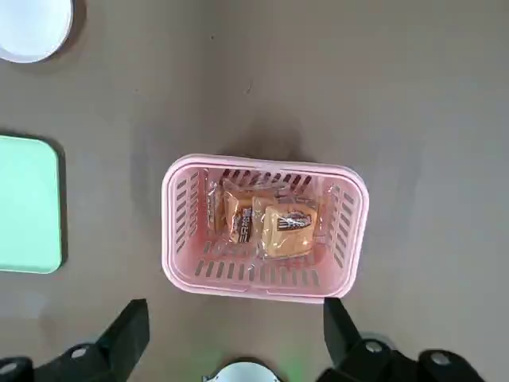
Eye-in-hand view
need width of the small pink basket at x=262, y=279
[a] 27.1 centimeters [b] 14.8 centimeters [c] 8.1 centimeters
[a] 27.1 centimeters
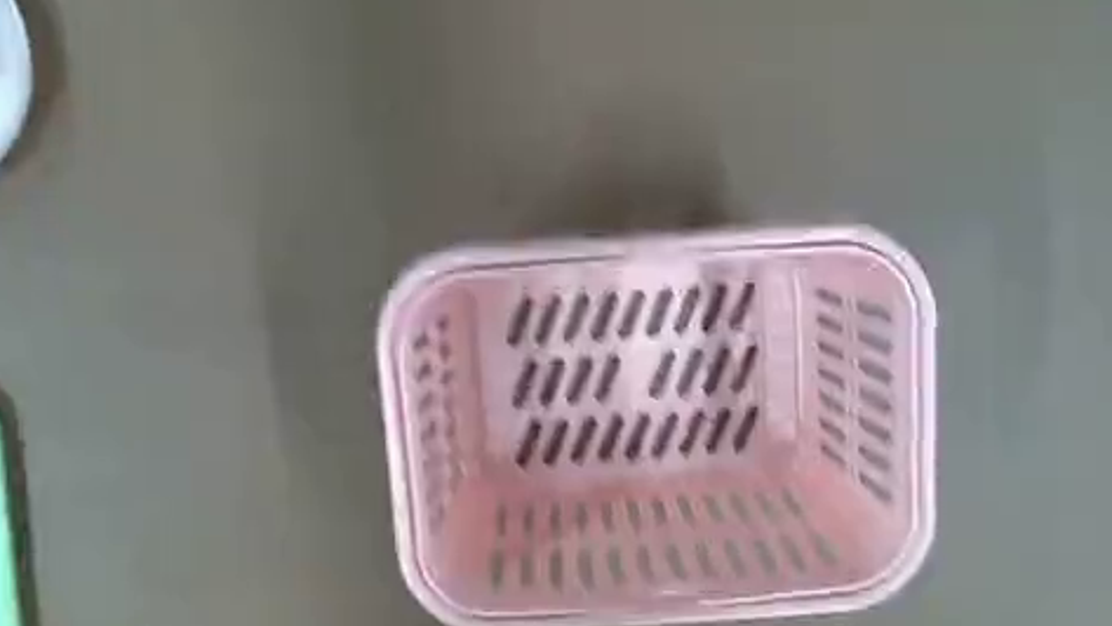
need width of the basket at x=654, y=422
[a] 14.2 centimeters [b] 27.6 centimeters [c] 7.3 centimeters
[b] 27.6 centimeters
